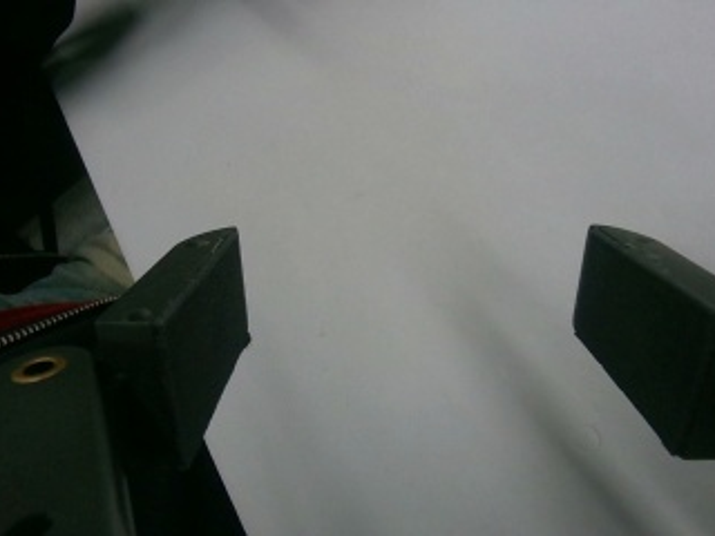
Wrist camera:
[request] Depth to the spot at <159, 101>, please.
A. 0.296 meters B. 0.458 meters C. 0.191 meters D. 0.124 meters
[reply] A. 0.296 meters
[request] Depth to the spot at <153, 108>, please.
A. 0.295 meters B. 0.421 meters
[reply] A. 0.295 meters
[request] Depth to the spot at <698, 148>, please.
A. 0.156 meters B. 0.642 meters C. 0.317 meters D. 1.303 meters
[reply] A. 0.156 meters
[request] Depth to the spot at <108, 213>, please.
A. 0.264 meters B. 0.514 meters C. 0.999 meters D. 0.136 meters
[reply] A. 0.264 meters
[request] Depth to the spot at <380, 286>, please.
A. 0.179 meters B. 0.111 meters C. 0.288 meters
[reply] A. 0.179 meters
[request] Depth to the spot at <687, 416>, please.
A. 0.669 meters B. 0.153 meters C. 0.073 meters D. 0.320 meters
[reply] C. 0.073 meters
